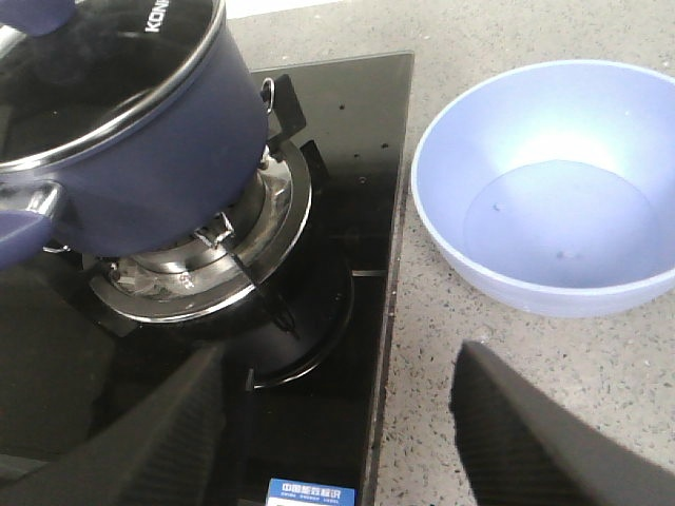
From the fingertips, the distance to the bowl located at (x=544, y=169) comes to 0.265 metres.
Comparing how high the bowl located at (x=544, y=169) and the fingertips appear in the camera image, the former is higher.
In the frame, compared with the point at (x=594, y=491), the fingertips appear higher.
